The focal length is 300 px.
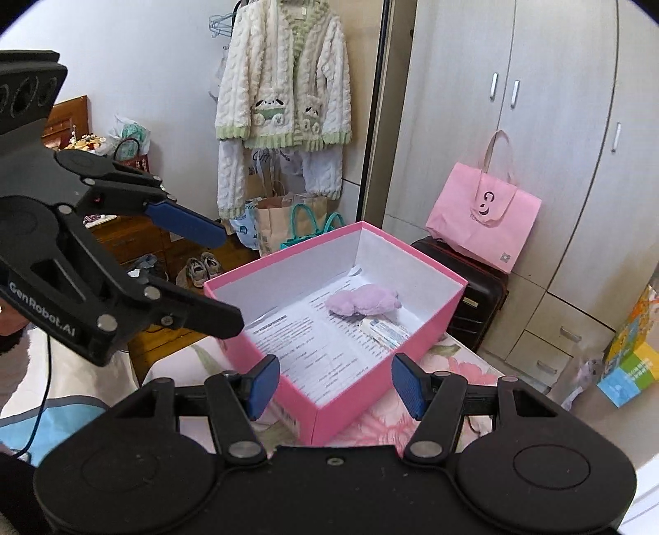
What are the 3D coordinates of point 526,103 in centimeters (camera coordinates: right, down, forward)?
(59.0, -57.5, 66.7)

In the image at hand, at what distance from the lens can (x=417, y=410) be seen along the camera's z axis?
0.101 metres

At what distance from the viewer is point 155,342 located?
117.2 centimetres

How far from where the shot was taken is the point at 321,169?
1.322 m

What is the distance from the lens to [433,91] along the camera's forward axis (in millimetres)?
843

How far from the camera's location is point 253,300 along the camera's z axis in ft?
1.332

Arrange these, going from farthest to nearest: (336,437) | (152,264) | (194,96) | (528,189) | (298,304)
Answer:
(194,96) > (152,264) > (528,189) > (298,304) > (336,437)

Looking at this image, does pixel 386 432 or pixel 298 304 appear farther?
pixel 298 304

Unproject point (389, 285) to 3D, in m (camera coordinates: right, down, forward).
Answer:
(0.092, -0.009, 0.504)

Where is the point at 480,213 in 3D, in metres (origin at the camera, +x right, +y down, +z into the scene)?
(0.448, -0.237, 0.841)

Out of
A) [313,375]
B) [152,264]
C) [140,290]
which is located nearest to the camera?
[140,290]

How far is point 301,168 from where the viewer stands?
1470mm

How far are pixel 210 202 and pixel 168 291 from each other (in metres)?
1.759

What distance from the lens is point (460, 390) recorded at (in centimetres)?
8.5

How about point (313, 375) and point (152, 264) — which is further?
point (152, 264)

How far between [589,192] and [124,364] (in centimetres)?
157.3

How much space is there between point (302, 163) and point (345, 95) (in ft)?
1.287

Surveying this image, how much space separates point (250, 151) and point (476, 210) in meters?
0.883

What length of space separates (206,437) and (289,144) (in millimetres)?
1038

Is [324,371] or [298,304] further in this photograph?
[298,304]

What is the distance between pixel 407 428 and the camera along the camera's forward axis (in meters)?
0.336

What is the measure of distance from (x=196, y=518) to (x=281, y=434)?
307 millimetres

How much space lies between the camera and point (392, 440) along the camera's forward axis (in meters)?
0.322
